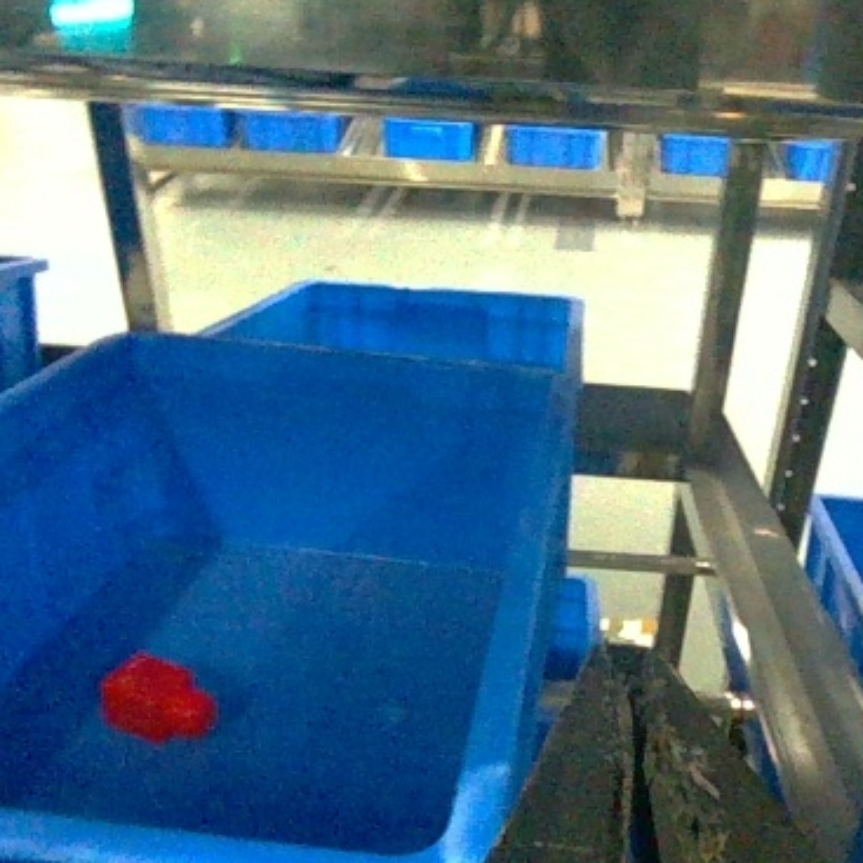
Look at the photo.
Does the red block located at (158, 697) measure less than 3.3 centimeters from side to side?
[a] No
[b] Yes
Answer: [a]
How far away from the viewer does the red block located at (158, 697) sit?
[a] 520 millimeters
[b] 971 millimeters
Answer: [a]
